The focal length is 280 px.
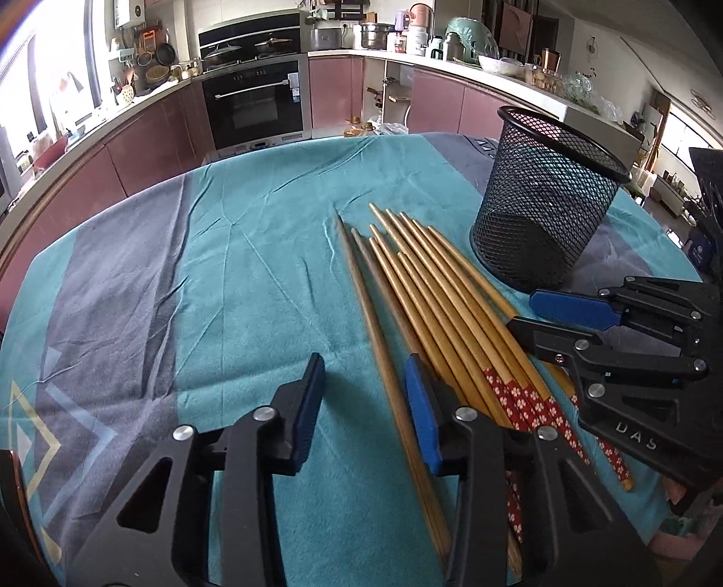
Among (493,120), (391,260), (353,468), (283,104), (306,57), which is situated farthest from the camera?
(283,104)

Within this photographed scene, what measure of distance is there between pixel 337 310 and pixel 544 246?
12.2 cm

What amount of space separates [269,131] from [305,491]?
243.0cm

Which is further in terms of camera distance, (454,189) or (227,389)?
(454,189)

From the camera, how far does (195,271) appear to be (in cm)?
16.1

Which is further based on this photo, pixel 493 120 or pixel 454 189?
pixel 493 120

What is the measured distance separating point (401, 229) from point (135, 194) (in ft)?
0.92

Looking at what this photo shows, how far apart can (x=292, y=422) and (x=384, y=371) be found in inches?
2.25

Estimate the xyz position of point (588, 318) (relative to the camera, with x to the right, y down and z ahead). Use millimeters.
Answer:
(123, 14, 115)

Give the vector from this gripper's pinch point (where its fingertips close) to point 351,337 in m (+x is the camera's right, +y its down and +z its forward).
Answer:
(-0.006, -0.012, 0.007)

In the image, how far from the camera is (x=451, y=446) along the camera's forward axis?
0.07m

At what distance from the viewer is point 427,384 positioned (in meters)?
0.10

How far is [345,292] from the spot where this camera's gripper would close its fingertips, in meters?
0.04

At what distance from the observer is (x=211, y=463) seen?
61 mm

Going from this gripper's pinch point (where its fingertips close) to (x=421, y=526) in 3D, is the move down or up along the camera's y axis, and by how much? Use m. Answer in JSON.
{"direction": "down", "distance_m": 0.060}

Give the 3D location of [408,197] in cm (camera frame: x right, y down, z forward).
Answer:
(3.7, -7.7, 21.6)

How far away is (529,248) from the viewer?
5.44 inches

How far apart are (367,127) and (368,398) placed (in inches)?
67.39

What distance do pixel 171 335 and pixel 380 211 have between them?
0.17m

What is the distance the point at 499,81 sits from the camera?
1.809 ft

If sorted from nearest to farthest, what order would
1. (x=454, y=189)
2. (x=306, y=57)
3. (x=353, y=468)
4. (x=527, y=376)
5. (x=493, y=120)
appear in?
1. (x=353, y=468)
2. (x=527, y=376)
3. (x=454, y=189)
4. (x=493, y=120)
5. (x=306, y=57)

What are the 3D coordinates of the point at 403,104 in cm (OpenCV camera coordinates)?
(22.8, -107.3, 131.3)

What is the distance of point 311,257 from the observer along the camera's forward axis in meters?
0.17

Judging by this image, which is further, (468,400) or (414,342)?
(414,342)

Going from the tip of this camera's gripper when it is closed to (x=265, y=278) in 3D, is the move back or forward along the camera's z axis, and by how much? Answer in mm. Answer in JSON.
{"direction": "forward", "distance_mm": 29}

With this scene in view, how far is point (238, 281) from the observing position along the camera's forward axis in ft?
0.52

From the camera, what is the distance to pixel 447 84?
0.80 metres
